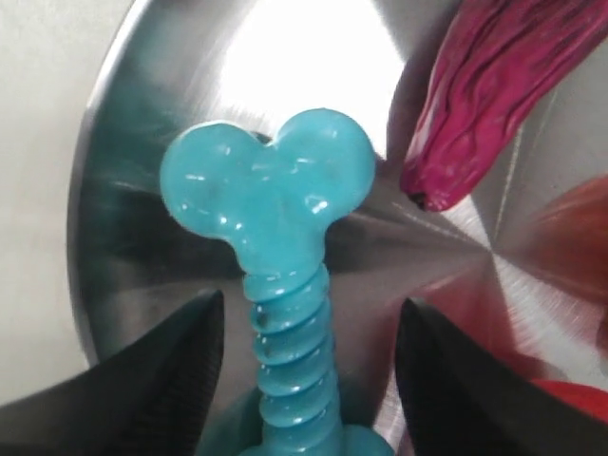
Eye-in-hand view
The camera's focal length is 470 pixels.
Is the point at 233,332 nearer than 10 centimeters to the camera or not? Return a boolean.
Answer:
False
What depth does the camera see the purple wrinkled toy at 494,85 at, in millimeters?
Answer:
118 millimeters
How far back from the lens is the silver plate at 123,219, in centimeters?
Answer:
13.6 centimeters
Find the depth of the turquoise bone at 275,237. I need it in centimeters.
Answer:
12.5 centimeters
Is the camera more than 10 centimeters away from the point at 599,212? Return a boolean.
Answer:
True
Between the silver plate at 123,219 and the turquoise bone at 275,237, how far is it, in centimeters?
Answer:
4.7 centimeters
